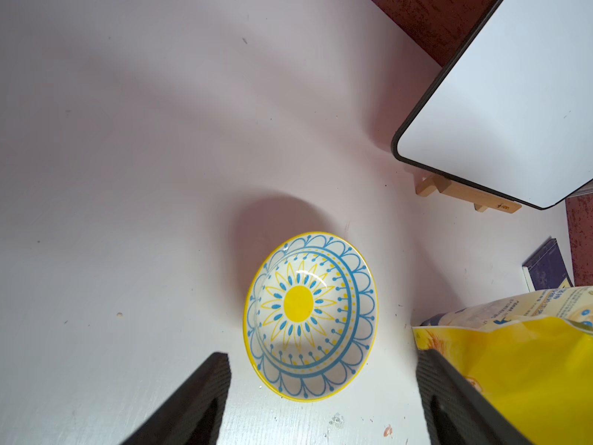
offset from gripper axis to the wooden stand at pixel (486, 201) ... right by 24.0 centimetres; down by 5.6 centimetres
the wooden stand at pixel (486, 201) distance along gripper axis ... 28.0 centimetres
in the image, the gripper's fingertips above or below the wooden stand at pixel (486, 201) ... below
